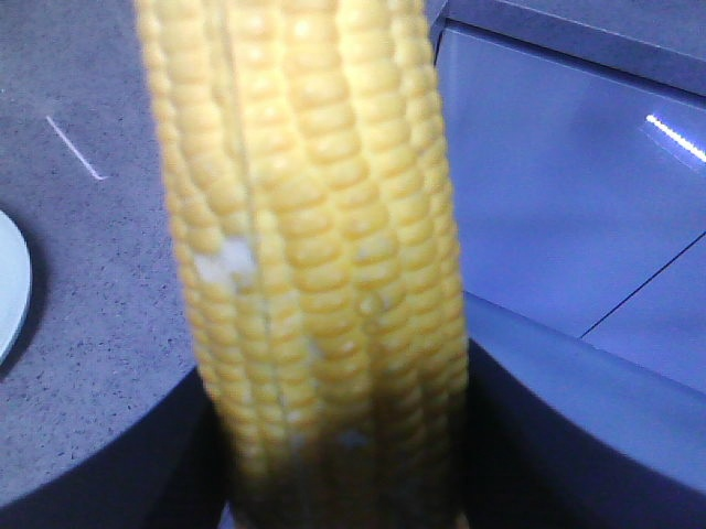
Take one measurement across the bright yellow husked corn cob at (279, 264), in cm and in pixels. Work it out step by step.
Real size ≈ 4.5 cm
Endpoints: (182, 278), (456, 241)
Size in pixels = √((456 − 182)² + (278 − 241)²) = 276 px
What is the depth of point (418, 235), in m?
0.082
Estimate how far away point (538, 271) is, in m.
1.004
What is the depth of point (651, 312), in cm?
94.1
